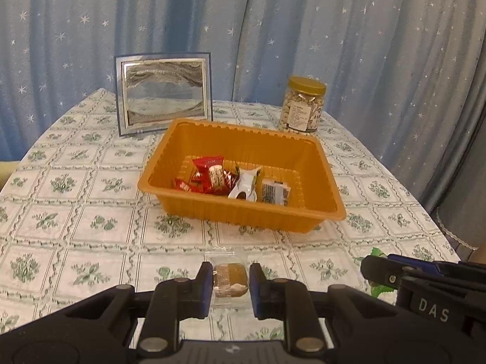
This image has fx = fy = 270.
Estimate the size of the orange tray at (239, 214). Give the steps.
True span ≈ 27.3 cm
Edges: (148, 162), (338, 189)
Span in pixels = √((338 - 148)² + (189 - 162)²) = 192 px
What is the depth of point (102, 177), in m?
0.412
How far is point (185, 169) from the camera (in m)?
0.457
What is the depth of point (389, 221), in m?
0.424
